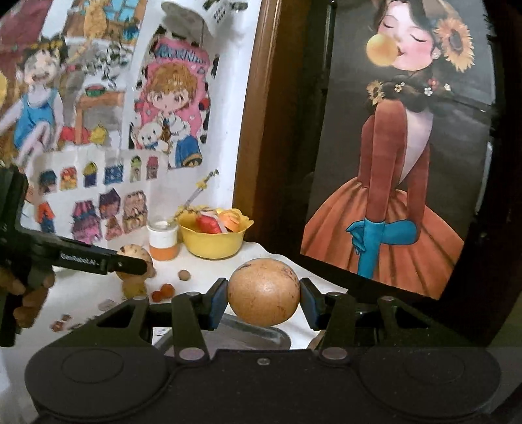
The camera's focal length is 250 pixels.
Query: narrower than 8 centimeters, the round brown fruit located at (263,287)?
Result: yes
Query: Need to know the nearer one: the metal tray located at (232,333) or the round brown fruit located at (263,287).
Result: round brown fruit
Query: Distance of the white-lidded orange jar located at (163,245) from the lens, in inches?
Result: 23.4
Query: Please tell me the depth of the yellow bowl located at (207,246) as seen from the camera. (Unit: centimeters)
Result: 62.5
